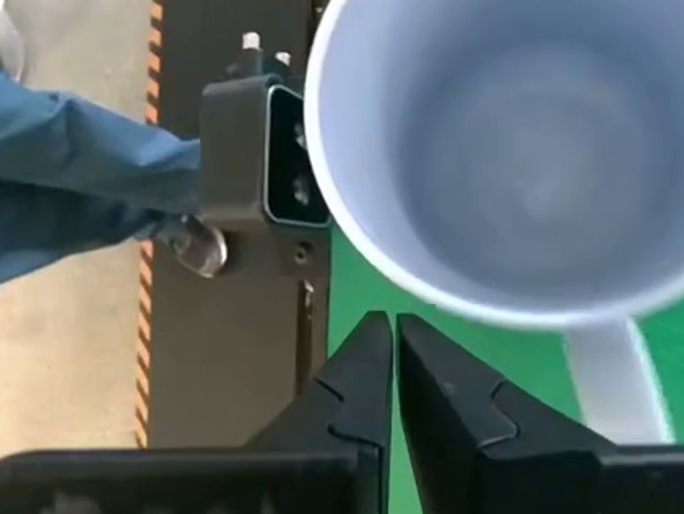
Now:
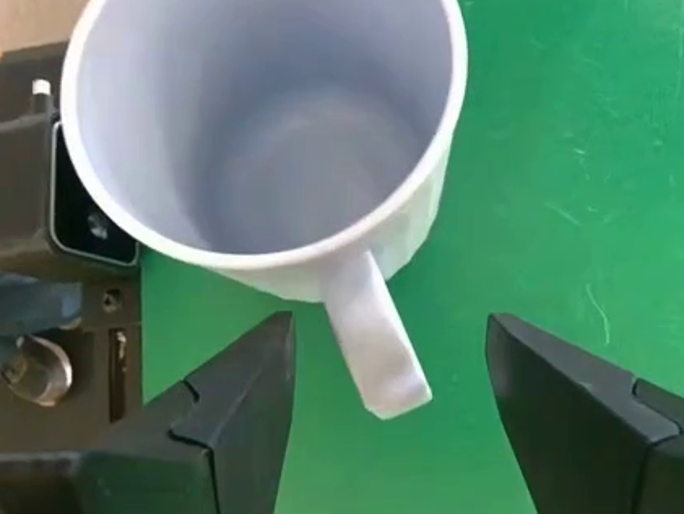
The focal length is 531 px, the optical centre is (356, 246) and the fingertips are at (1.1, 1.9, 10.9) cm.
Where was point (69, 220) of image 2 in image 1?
[277, 189]
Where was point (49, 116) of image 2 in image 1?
[265, 80]
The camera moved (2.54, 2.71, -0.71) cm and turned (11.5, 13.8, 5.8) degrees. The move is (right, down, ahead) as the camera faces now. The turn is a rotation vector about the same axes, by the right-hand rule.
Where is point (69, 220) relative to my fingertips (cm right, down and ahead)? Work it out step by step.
Match in image 1: (277, 189)
Lens distortion: small
With the camera's turn undone = (277, 189) rotated by (-11.5, -13.8, -5.8) degrees = (138, 312)
Parallax in y = 312 - 220 = 92 px
Pixels from centre = 312 - 246 = 66 px
Depth = (focal length · move down - pixels from centre · move ahead) / parallax = (531 · 2.71 - 66 · (-0.71)) / 92 = (1439.01 - (-46.86)) / 92 = 1485.87 / 92 = 16.2 cm
Right of the camera = (x - centre x) · depth / focal length = (69 - 356) · 16.2 / 531 = -8.8 cm
Down from the camera = (y - centre y) · depth / focal length = (220 - 246) · 16.2 / 531 = -0.8 cm
Offset = (right, down, depth) - fingertips = (-8.8, -0.8, 16.2) - (1.1, 1.9, 10.9) = (-9.9, -2.7, 5.3) cm
Between the fingers? no
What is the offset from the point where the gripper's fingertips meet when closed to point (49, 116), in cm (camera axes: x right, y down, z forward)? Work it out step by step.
Match in image 1: (265, 80)
Lens distortion: small
With the camera's turn undone = (265, 80) rotated by (-11.5, -13.8, -5.8) degrees = (120, 201)
Parallax in y = 201 - 116 = 85 px
Pixels from centre = 201 - 246 = -45 px
Depth = (focal length · move down - pixels from centre · move ahead) / parallax = (531 · 2.71 - (-45) · (-0.71)) / 85 = (1439.01 - 31.95) / 85 = 1407.06 / 85 = 16.6 cm
Right of the camera = (x - centre x) · depth / focal length = (49 - 356) · 16.6 / 531 = -9.6 cm
Down from the camera = (y - centre y) · depth / focal length = (116 - 246) · 16.6 / 531 = -4.1 cm
Offset = (right, down, depth) - fingertips = (-9.6, -4.1, 16.6) - (1.1, 1.9, 10.9) = (-10.7, -6.0, 5.7) cm
Between the fingers? no
